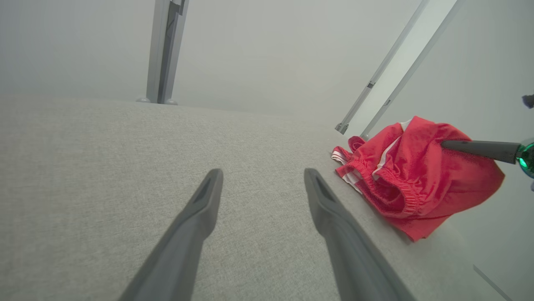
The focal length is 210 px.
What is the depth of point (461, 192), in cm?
25.8
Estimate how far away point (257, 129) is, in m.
0.369
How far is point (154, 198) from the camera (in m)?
0.173
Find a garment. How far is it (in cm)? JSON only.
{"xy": [412, 176], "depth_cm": 29.1}
